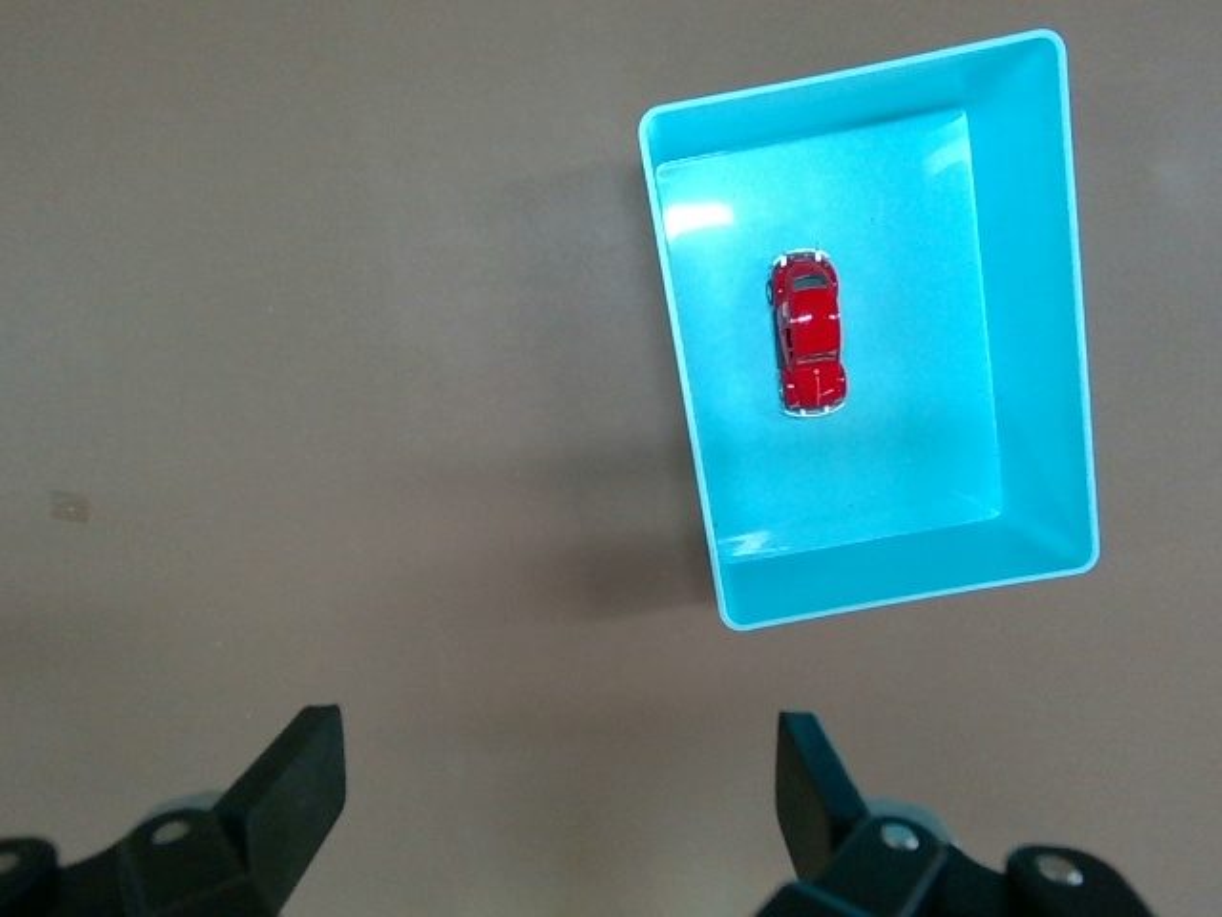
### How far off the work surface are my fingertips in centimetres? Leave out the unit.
39.4

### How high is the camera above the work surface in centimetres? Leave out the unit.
54.4

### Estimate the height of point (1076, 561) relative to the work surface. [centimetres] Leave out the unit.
8.7

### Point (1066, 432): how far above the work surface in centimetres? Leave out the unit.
7.6

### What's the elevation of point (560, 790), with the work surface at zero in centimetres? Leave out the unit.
0.0

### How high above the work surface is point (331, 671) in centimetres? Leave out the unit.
0.0

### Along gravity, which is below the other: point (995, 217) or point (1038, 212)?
point (995, 217)

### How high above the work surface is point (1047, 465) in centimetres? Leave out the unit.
5.6

